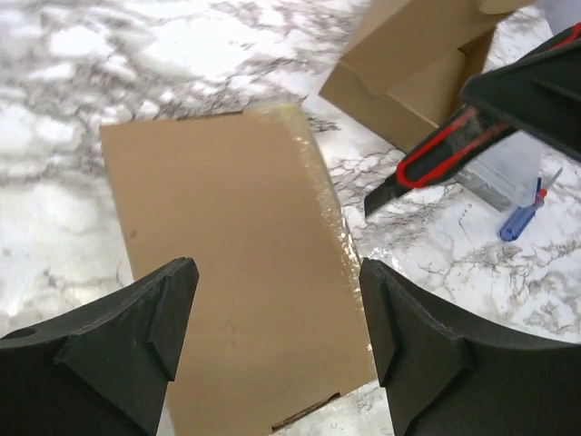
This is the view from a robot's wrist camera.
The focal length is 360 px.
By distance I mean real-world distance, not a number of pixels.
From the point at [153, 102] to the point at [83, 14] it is 118 mm.
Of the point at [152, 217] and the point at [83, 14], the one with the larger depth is the point at [83, 14].
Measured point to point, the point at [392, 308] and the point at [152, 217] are 215 mm apart.
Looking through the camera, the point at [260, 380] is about 261 mm away.
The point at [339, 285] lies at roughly 307 mm from the camera.
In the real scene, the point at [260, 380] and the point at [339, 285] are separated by 100 mm, point to point.
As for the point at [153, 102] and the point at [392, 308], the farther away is the point at [153, 102].
